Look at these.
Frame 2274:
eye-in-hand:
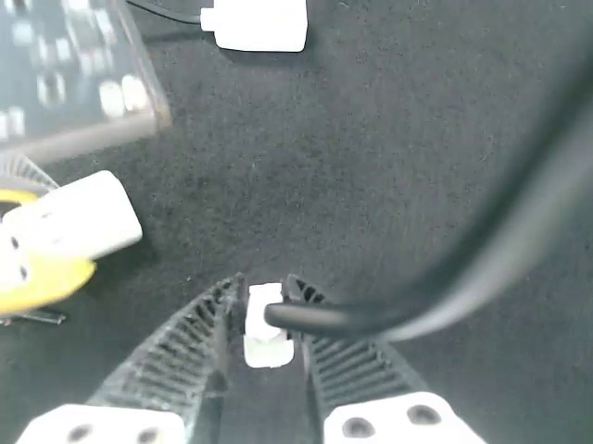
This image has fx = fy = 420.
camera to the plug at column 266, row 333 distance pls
4.5 inches
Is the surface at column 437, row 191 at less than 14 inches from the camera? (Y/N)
Y
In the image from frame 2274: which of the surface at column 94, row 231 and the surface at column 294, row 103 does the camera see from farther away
the surface at column 294, row 103
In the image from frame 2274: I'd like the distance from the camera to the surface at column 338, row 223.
8.2 inches
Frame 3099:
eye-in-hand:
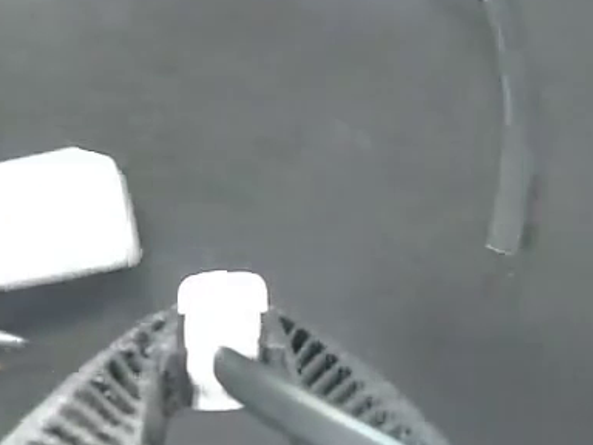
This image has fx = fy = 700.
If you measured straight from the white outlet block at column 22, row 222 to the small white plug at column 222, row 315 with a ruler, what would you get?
3.4 inches
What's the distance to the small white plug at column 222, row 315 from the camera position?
5.0 inches
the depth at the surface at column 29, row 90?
8.5 inches
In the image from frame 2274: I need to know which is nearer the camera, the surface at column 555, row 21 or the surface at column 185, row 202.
the surface at column 185, row 202
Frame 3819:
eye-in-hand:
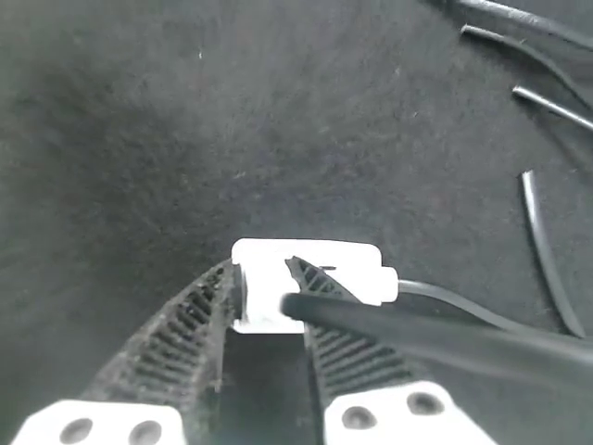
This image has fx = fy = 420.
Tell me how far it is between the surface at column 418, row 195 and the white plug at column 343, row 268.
2.0 inches
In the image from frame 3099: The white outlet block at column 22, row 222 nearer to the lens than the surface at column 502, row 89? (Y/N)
Y
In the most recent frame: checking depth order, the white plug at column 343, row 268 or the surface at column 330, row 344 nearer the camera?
the surface at column 330, row 344
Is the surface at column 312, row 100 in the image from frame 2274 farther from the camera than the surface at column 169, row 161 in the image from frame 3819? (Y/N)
Y
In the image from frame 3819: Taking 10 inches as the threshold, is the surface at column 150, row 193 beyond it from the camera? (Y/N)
N
